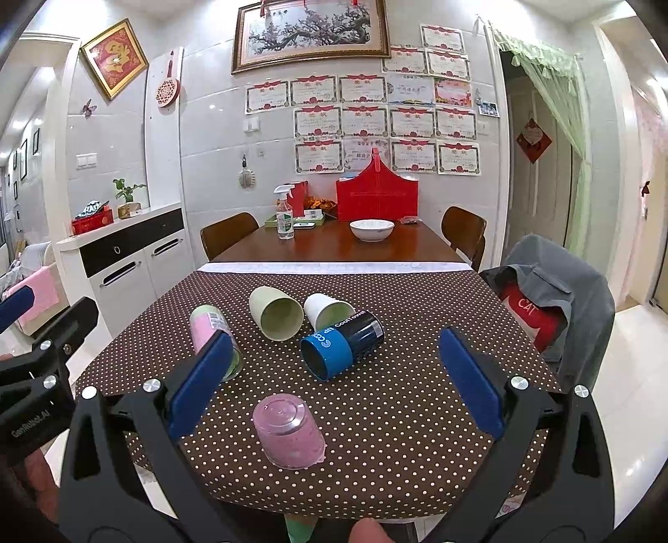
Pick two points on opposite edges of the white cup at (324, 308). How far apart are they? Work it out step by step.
Real size ≈ 6.4 cm
Endpoints: (307, 316), (342, 300)
Size in the image = √((342 - 307)² + (316 - 300)²) = 38 px
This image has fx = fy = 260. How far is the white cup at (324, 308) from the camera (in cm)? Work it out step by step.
Depth = focal length · real size / size in the image = 260 · 6.4 / 38 = 43.8 cm
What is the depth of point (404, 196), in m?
1.261
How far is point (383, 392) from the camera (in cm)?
31.3
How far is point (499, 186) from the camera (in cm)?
136.4
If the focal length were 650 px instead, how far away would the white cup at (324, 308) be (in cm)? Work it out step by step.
Depth = focal length · real size / size in the image = 650 · 6.4 / 38 = 109.5 cm
